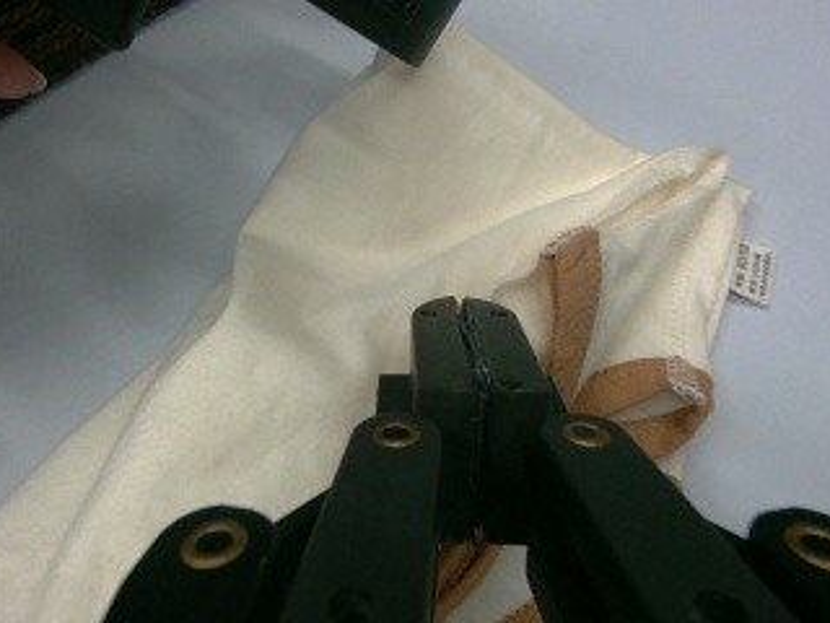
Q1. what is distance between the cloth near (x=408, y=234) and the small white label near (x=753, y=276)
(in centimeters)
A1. 9.8

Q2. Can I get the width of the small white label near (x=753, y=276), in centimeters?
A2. 1.2

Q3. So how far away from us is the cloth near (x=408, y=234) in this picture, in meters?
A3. 0.162

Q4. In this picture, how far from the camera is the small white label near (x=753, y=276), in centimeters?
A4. 15.7

